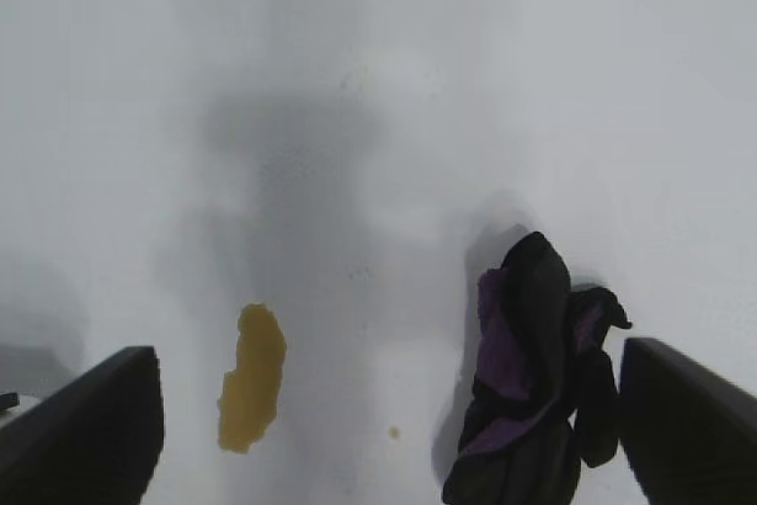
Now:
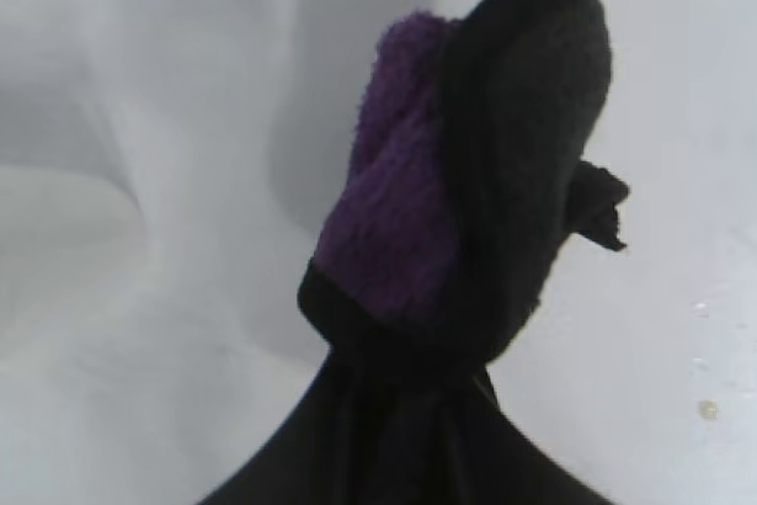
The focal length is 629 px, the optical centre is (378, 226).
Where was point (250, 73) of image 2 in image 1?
[127, 309]
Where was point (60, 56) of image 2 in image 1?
[35, 329]
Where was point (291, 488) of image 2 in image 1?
on the gripper
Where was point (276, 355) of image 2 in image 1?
[172, 473]
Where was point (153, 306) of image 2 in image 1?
hidden
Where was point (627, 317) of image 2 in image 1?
[340, 388]
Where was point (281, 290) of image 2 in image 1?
[167, 431]
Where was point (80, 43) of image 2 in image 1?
[43, 319]
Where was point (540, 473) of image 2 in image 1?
on the gripper
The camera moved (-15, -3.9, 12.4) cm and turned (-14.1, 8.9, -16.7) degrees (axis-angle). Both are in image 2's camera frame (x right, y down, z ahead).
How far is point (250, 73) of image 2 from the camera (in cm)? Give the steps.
Match in image 1: (127, 309)
Lens distortion: small
Without the rotation = (127, 309) rotated by (14.1, -8.9, 16.7) degrees = (11, 57)
Shift in x = 11 - 250 = -239 px
Pixels from centre = 11 - 378 = -367 px
Depth = (focal length · move right - pixels from centre · move ahead) / shift = (629 · (-15) - (-367) · 12.4) / (-239) = (-9435 - (-4550.8)) / (-239) = -4884.2 / (-239) = 20.4 cm
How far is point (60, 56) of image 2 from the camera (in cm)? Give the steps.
Match in image 1: (35, 329)
Lens distortion: small
Without the rotation = (35, 329) rotated by (14.1, -8.9, 16.7) degrees = (-102, 47)
Shift in x = -102 - 60 = -162 px
Pixels from centre = -102 - 378 = -480 px
Depth = (focal length · move right - pixels from centre · move ahead) / shift = (629 · (-15) - (-480) · 12.4) / (-162) = (-9435 - (-5952)) / (-162) = -3483 / (-162) = 21.5 cm
